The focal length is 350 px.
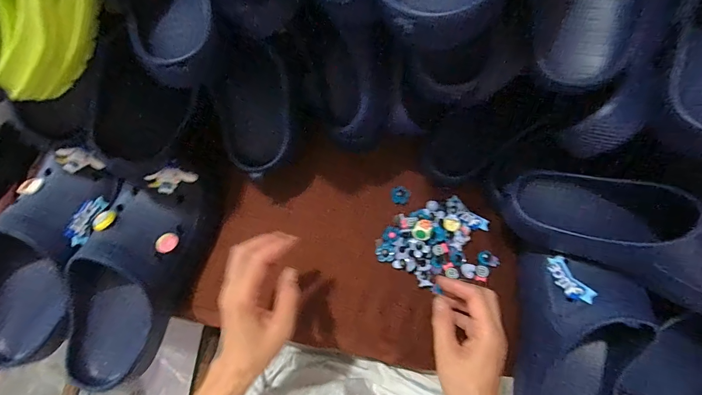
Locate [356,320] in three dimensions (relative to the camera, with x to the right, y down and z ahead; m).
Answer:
(0.007, 0.159, 0.452)

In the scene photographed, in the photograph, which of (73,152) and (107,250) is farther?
(73,152)

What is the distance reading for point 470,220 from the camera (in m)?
0.475

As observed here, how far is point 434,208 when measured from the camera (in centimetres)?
48.0

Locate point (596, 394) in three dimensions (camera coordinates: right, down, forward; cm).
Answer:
(27.9, 22.4, 39.5)

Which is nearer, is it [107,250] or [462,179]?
[107,250]

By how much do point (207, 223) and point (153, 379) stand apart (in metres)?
0.908

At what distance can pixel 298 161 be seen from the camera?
48.4 cm

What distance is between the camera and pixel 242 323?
322 millimetres

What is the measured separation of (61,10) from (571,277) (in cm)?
54.0

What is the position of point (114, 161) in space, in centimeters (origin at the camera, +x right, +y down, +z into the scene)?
(-30.3, -4.7, 44.6)

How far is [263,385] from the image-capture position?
0.465m

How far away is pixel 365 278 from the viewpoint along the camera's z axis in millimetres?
465

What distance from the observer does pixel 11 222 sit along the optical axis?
1.348 feet

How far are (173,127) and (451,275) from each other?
0.391m

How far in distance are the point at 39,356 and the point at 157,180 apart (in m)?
0.254

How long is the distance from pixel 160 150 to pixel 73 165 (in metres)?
0.130

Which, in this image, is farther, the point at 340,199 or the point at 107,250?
the point at 340,199

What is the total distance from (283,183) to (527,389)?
0.404m

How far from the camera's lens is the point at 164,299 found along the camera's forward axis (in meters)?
0.410

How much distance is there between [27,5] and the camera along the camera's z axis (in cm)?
25.1
